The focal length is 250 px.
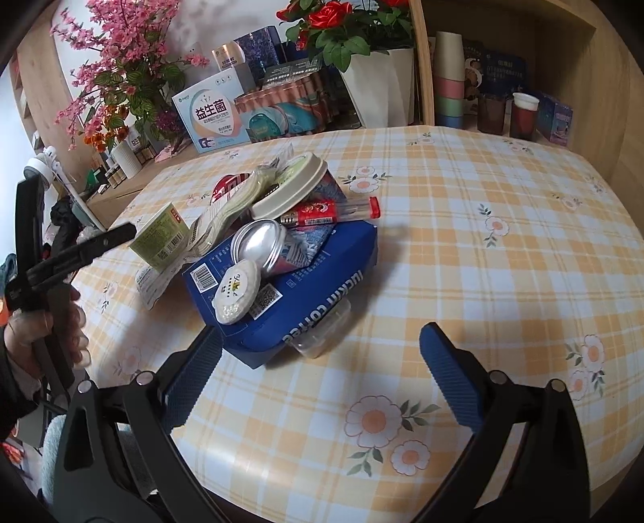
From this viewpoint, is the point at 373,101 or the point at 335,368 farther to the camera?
the point at 373,101

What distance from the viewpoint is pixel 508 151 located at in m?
0.325

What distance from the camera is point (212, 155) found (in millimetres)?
570

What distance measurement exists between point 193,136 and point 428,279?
0.829 m

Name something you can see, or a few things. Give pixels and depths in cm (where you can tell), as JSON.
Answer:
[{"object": "pale wrapper", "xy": [238, 201], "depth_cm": 21.2}, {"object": "small white round packet", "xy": [238, 292], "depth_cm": 16.5}, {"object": "pale green lid", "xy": [290, 189], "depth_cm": 19.9}, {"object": "clear plastic cup", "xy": [322, 334]}, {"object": "blue coffee box", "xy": [306, 298], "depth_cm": 17.3}, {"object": "crushed silver can", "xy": [266, 246], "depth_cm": 18.6}]

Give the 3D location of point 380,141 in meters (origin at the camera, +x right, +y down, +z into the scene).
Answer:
(0.105, -0.212, 0.407)

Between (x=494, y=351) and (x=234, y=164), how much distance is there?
538mm

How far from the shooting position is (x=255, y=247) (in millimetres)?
190

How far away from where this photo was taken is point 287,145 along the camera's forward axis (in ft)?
1.568

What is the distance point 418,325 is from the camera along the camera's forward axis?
0.599 feet

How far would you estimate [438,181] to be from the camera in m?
0.297

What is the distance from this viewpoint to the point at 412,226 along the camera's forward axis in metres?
0.254

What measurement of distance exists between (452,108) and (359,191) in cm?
33.0

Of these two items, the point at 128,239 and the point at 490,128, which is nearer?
the point at 128,239

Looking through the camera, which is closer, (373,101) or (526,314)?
(526,314)

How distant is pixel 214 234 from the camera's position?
235 millimetres

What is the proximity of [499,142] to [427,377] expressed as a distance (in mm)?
451

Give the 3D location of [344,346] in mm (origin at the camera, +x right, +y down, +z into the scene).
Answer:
(17, 70, 186)
